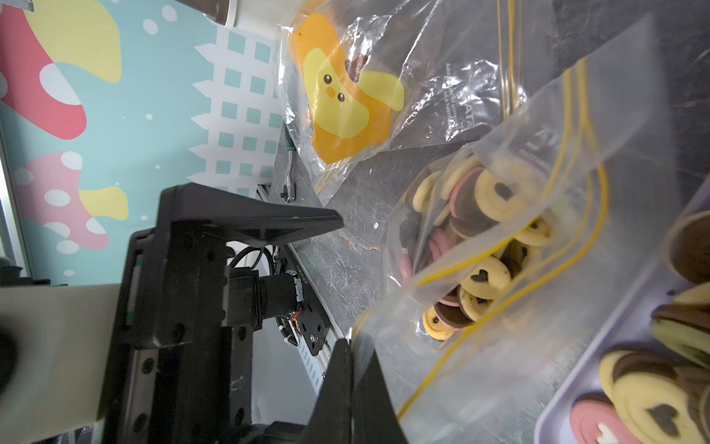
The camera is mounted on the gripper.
<question>please estimate depth for the surface at 618,236
1: 14.0 centimeters
2: 28.1 centimeters</question>
<answer>1: 14.0 centimeters</answer>
<question>I need to know which is nearer the camera, the surface at 173,39 or the surface at 399,176.
1: the surface at 173,39
2: the surface at 399,176</question>
<answer>2: the surface at 399,176</answer>
<question>How far back from the lens is the surface at 353,269?
1: 18.3 centimeters
2: 34.3 centimeters</question>
<answer>2: 34.3 centimeters</answer>
<question>How far does the camera sit from the surface at 346,305?
1: 18.0 centimeters
2: 9.1 centimeters
3: 70.6 centimeters
4: 35.6 centimeters</question>
<answer>4: 35.6 centimeters</answer>
<question>What's the camera's distance to the surface at 353,190?
1: 19.5 centimeters
2: 103.6 centimeters
3: 34.0 centimeters
4: 59.4 centimeters</question>
<answer>3: 34.0 centimeters</answer>
<question>what is distance between the surface at 173,39 and the surface at 353,269
1: 47.5 centimeters
2: 30.8 centimeters</question>
<answer>1: 47.5 centimeters</answer>
<question>Tell me the distance from the viewpoint to the surface at 398,360.
1: 16.5 centimeters
2: 26.3 centimeters
3: 10.4 centimeters</question>
<answer>2: 26.3 centimeters</answer>
